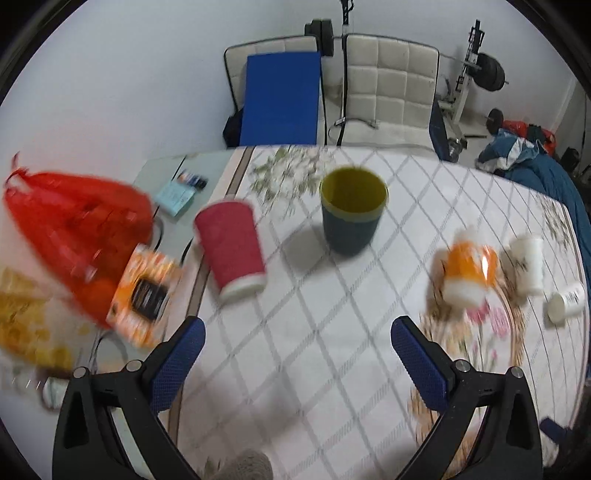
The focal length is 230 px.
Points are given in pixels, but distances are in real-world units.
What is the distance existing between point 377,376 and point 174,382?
0.233 metres

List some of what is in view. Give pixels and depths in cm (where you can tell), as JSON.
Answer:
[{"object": "orange box", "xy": [146, 291], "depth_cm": 25.5}, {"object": "red plastic bag", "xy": [77, 229]}, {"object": "white cup", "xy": [528, 264]}, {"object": "red paper cup", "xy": [231, 245], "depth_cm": 25.2}, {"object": "snack bag", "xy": [26, 321]}, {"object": "barbell rack", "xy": [476, 70]}]

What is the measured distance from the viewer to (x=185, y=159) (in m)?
0.443

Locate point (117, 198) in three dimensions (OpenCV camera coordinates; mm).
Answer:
(-293, -84, 277)

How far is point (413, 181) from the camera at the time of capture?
1.099ft

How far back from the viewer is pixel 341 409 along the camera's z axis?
216 millimetres

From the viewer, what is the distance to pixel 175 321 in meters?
0.282

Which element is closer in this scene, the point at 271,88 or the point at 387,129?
the point at 271,88

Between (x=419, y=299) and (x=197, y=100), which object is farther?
(x=197, y=100)

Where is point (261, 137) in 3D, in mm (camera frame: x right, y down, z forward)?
(-130, -409, 749)

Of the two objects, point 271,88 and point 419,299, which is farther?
point 271,88

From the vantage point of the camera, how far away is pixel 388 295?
26.7cm

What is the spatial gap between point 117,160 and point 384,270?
605 millimetres

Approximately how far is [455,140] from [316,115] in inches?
47.87

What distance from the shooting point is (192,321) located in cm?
10.2

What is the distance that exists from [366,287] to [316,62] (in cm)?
81.5

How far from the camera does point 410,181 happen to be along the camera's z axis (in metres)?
0.335

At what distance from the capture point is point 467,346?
0.218 metres
